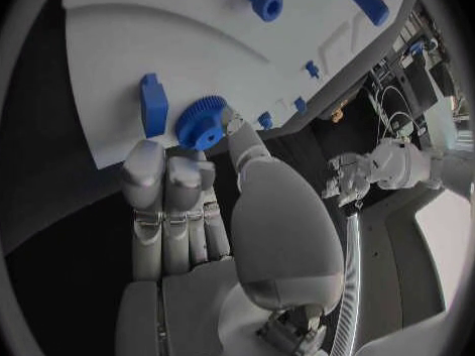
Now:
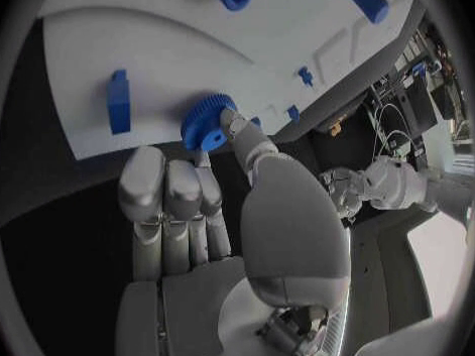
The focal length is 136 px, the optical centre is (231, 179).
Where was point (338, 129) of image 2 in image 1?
[340, 115]
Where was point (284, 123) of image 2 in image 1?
[291, 114]
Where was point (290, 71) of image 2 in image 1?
[298, 66]
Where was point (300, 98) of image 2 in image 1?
[306, 90]
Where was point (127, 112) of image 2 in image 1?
[165, 115]
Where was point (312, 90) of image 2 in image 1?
[317, 81]
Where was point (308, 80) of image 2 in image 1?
[314, 72]
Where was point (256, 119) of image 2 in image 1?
[266, 114]
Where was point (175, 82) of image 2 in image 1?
[199, 84]
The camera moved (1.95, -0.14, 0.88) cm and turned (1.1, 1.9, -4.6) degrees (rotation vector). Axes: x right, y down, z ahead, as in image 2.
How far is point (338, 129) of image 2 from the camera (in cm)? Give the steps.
In image 1: (340, 115)
Lens distortion: too large to triangulate
Depth by eye ~ 155.8 cm
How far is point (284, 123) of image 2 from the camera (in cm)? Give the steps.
In image 1: (291, 114)
Lens distortion: too large to triangulate
Depth by eye ~ 32.1 cm
